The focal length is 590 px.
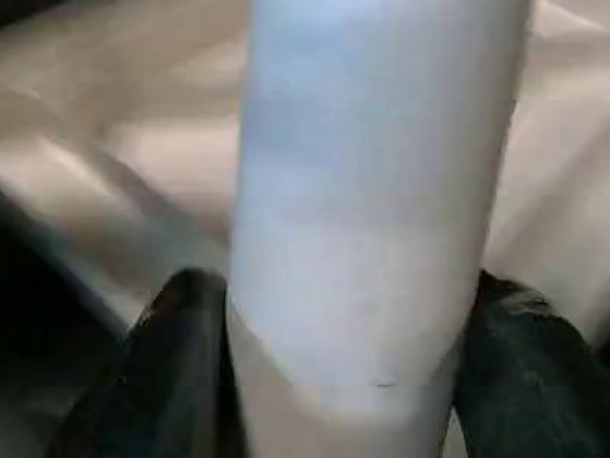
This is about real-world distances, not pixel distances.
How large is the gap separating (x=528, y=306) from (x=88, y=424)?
0.062m

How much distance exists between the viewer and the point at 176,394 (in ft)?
0.227

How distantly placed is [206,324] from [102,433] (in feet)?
0.082

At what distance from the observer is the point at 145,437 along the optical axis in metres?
0.061

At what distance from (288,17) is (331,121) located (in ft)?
0.046

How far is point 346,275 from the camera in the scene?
0.078m

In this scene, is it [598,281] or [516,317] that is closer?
[516,317]

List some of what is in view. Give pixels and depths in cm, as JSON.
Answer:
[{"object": "leg", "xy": [367, 185], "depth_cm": 7.5}]

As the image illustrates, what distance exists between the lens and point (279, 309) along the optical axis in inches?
3.22

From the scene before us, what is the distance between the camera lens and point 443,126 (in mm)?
74

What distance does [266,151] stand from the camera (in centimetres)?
8.0

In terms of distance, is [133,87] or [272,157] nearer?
[272,157]

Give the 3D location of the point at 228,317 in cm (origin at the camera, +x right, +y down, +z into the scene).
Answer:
(-1.2, 1.3, 9.0)

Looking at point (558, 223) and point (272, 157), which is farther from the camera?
point (558, 223)

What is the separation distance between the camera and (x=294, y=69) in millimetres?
75

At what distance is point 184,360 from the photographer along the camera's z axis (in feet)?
0.244

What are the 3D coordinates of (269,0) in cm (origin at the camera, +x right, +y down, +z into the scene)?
(-0.5, -2.9, 7.7)
